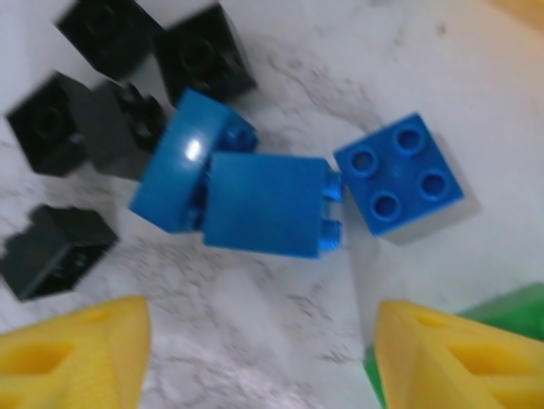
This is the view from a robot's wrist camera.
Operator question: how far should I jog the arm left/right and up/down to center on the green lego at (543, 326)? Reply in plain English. 3.1 inches to the right and 0.8 inches down, then it's aligned.
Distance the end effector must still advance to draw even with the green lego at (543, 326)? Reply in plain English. Estimated 0.7 inches.
